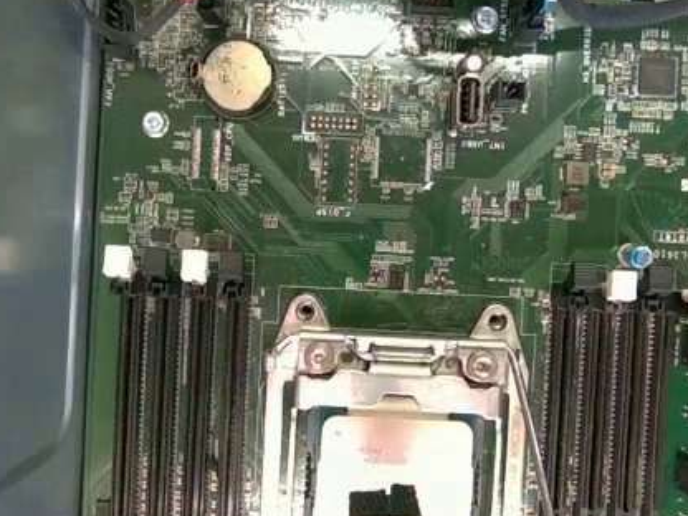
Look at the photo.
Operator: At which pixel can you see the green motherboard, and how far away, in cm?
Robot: <367, 194>, 19.1 cm
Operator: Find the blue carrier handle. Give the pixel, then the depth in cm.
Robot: blue carrier handle not found
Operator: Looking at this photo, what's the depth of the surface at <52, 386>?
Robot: about 17.4 cm
